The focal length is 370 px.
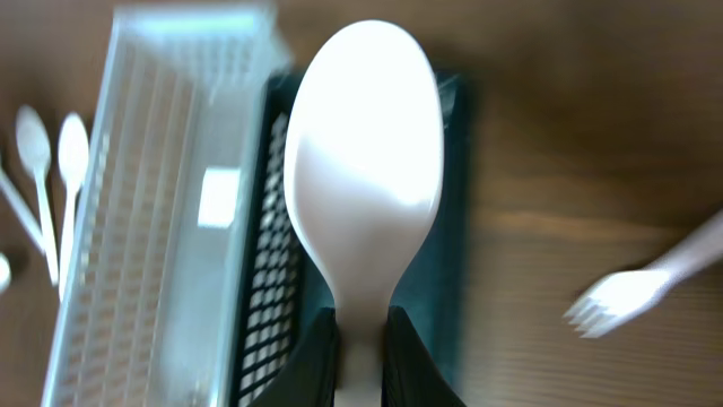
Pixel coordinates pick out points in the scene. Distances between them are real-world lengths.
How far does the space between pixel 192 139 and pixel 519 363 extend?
0.317 metres

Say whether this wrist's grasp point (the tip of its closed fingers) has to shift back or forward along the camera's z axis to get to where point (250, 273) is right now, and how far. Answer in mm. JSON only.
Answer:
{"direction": "forward", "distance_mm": 129}

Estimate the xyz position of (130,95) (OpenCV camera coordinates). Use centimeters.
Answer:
(-16.7, -7.8, 26.7)

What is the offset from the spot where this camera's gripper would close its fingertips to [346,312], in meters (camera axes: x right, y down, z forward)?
(-0.003, -0.009, -0.009)

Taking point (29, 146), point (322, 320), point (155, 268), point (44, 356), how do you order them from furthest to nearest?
point (29, 146), point (44, 356), point (155, 268), point (322, 320)

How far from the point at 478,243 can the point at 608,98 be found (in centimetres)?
14.1

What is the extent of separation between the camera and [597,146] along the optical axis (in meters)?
0.261

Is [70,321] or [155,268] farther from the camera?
[155,268]

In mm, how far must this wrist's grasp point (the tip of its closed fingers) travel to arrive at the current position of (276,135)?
172

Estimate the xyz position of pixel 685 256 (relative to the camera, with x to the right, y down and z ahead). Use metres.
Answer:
(0.215, 0.036, 0.239)

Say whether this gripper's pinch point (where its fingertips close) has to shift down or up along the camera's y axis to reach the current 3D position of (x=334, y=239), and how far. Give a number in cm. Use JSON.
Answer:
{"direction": "up", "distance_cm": 2.6}

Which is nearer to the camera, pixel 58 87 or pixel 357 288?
pixel 357 288

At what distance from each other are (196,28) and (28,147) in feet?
0.923

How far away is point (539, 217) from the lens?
10.37 inches

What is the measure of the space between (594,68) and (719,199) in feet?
0.391

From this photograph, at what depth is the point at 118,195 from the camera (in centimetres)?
26.6

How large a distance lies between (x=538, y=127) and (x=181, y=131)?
0.948 feet

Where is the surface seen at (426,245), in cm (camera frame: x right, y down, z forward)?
(5.2, 3.3, 27.8)

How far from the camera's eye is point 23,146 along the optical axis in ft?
1.264

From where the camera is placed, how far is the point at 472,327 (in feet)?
0.865

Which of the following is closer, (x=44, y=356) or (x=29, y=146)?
(x=44, y=356)

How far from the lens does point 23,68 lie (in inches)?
15.86

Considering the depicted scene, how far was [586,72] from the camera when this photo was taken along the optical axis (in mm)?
270

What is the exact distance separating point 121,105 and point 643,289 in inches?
15.08

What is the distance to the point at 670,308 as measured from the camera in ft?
0.780

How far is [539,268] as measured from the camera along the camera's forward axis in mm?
259

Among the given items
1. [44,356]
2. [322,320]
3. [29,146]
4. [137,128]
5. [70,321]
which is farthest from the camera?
[29,146]
